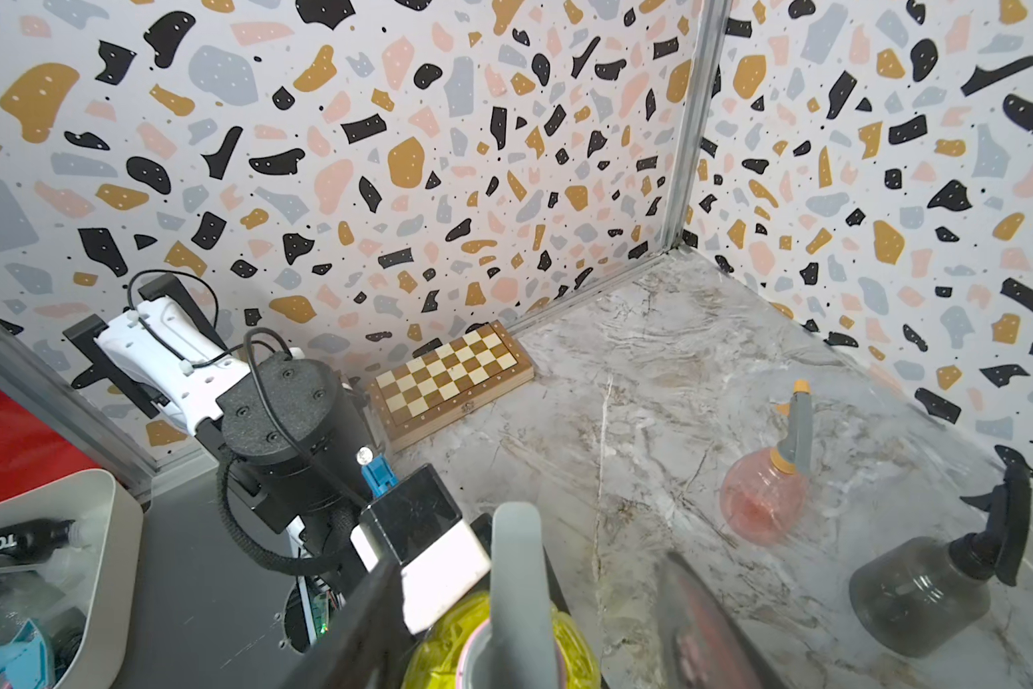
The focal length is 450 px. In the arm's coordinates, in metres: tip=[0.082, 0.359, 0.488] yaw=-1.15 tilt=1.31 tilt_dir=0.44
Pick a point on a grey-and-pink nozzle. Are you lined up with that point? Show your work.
Grey-and-pink nozzle: pixel (518, 589)
Going straight down, the gripper lands at: (536, 600)
Error right in the picture ≈ -0.005 m
Error up in the picture ≈ 0.002 m
Picture right, in the arm's axes = (cos(yaw), sin(yaw)) = (cos(-1.15), sin(-1.15)) = (0.408, -0.913)
Picture up, in the arm's axes = (-sin(yaw), cos(yaw)) = (0.913, 0.408)
Move = error right × picture right + error up × picture up = -0.005 × (0.408, -0.913) + 0.002 × (0.913, 0.408) = (0.000, 0.005) m
New position = tip + move = (0.082, 0.359) + (0.000, 0.005) = (0.082, 0.364) m
Distance to move = √(0.000² + 0.005²) = 0.005 m
Lined up (within 0.02 m)? 0.005 < 0.02, so yes
